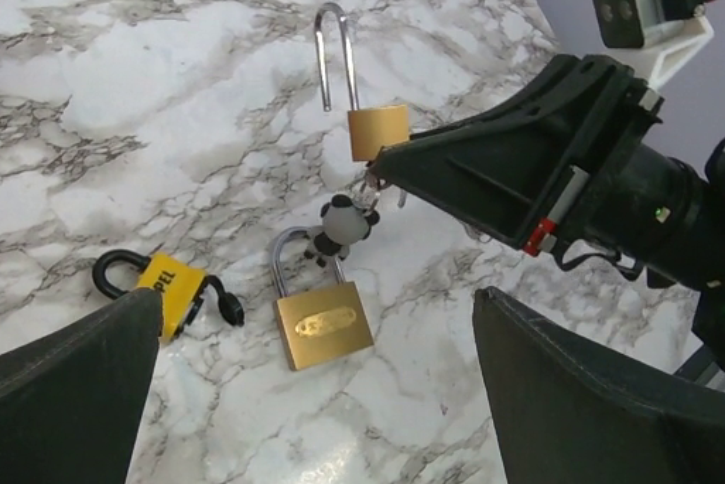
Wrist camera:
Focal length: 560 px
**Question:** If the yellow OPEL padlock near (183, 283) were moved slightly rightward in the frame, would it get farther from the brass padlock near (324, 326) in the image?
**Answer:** No

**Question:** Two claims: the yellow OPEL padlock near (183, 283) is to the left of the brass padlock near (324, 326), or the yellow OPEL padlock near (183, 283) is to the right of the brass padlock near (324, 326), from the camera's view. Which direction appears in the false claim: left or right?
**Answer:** Right

